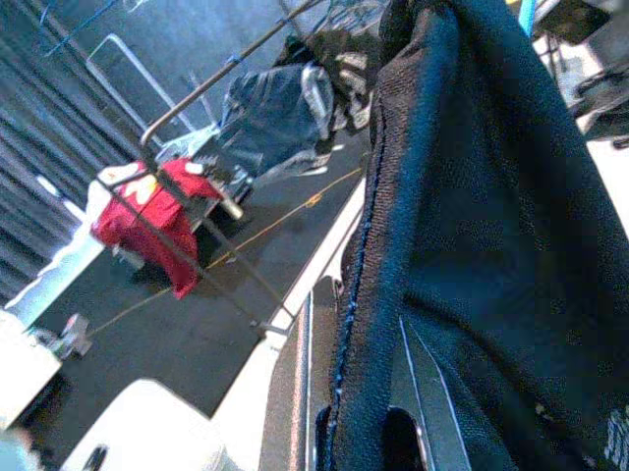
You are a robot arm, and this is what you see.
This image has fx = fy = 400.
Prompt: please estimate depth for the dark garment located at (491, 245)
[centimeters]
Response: ~11 cm

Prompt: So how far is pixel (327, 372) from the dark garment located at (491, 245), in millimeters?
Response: ~66 mm

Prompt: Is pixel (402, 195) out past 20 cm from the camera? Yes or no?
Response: no

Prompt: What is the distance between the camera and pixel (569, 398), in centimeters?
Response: ~12 cm

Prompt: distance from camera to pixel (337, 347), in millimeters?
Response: ~66 mm

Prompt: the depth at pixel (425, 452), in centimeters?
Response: ~6 cm

